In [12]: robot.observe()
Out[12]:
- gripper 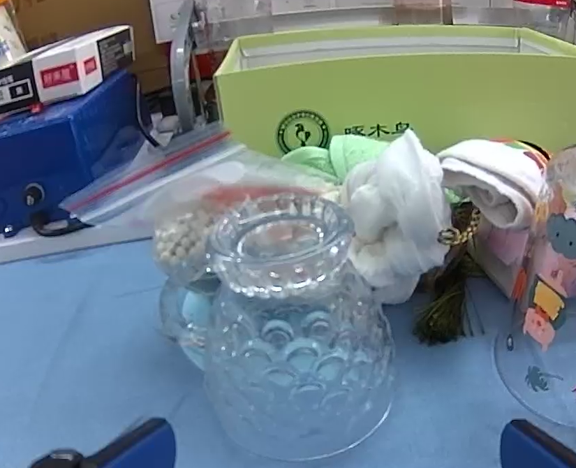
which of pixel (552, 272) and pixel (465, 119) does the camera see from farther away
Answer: Pixel (465, 119) is more distant.
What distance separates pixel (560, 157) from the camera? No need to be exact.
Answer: I'd estimate 18 cm.
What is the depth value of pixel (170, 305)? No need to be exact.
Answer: Estimated at 22 cm.
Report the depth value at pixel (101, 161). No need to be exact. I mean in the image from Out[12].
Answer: The camera is 40 cm from pixel (101, 161).
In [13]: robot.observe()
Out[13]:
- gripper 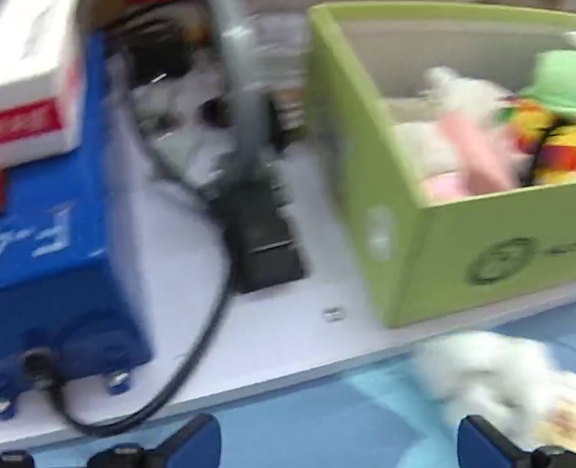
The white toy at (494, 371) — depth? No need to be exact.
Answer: Estimated at 21 cm.
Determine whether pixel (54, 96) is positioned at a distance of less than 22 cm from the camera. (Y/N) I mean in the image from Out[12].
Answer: N
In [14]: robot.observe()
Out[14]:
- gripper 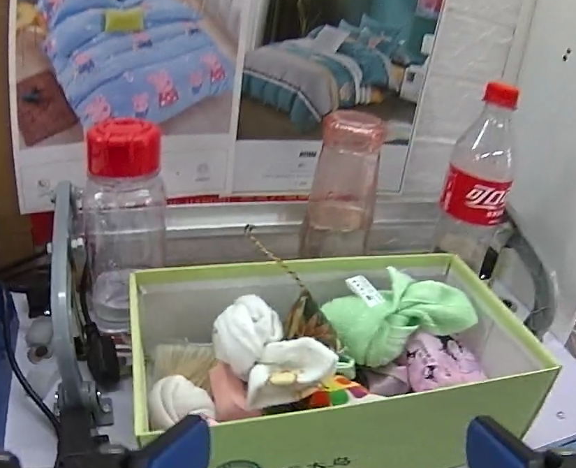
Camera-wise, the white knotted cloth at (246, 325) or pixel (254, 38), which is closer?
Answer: It looks like the white knotted cloth at (246, 325) is nearer.
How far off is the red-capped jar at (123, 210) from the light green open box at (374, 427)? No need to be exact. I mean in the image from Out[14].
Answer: That's roughly 23 cm.
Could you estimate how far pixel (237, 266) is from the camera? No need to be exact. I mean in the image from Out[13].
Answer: Maybe 26 cm.
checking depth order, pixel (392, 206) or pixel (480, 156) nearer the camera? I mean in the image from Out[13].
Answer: Looks like pixel (392, 206).
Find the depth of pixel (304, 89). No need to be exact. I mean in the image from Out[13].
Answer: Roughly 31 cm.
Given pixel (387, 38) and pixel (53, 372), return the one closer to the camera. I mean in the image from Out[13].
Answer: Pixel (53, 372) is in front.
